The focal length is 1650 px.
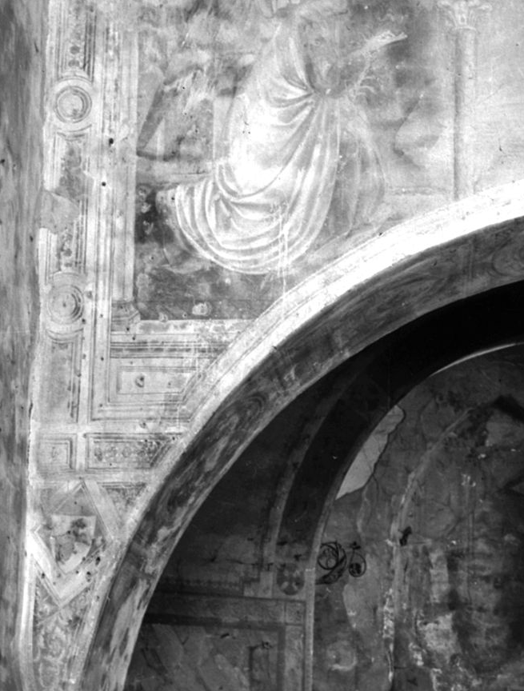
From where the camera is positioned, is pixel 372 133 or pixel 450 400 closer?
pixel 372 133

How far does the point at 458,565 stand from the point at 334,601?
0.93m

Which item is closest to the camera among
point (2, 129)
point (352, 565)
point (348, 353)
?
point (2, 129)

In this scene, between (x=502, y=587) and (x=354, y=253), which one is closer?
(x=354, y=253)

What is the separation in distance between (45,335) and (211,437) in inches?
27.0

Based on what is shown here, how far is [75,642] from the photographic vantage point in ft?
18.3

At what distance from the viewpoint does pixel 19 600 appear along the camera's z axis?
557cm

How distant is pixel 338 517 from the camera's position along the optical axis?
36.6 ft

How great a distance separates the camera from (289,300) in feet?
19.3

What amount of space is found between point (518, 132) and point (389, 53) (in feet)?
1.85

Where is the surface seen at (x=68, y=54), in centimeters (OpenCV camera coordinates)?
(-70, -105, 611)

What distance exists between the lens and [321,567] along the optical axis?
36.2 ft

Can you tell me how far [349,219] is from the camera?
5.96 m

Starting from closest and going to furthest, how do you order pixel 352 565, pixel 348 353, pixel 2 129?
1. pixel 2 129
2. pixel 348 353
3. pixel 352 565

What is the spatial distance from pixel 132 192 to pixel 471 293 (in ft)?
4.75

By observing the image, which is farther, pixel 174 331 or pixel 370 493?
pixel 370 493

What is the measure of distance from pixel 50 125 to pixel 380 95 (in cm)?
120

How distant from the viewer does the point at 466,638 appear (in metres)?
11.3

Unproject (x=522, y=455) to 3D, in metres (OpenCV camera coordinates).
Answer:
(1.83, 0.77, 11.52)

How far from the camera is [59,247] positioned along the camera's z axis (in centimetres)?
597

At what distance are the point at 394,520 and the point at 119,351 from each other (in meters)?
5.81

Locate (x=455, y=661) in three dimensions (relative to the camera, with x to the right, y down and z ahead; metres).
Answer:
(1.33, 2.18, 11.27)

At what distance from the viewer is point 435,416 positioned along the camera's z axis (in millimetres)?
11454
